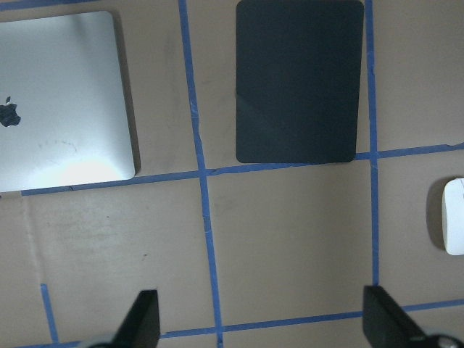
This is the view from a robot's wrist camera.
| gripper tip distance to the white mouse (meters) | 0.437 |
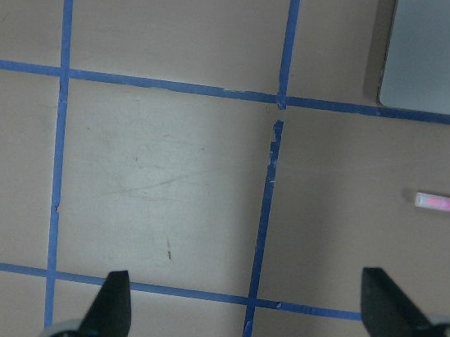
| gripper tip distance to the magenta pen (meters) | 0.337 |
